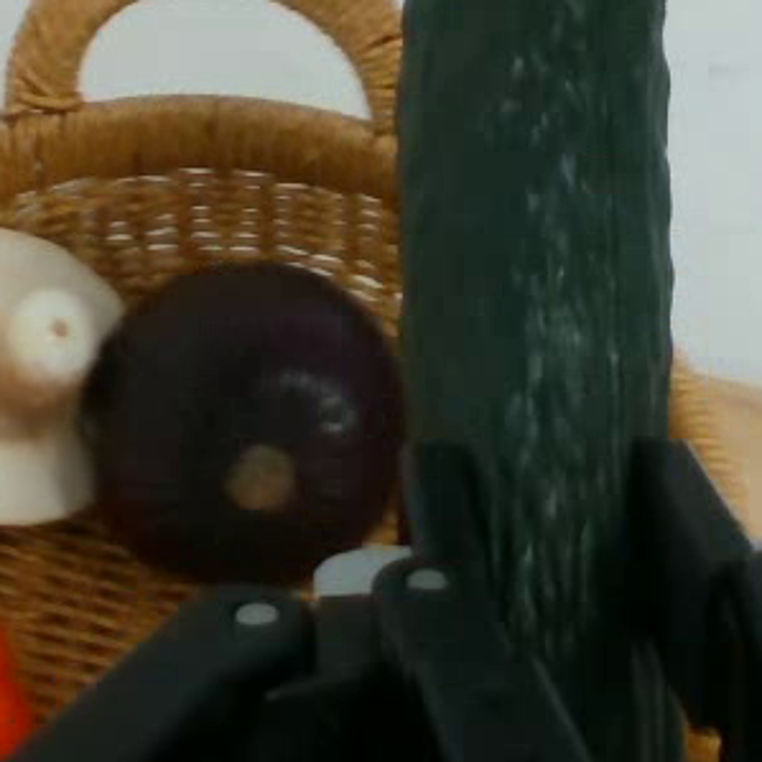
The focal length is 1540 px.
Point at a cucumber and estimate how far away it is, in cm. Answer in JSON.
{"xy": [536, 75], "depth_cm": 19.7}
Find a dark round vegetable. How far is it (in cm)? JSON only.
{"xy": [240, 406], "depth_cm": 34.8}
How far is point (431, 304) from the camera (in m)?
0.199
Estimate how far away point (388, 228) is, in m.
0.412
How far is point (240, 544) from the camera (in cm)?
35.3
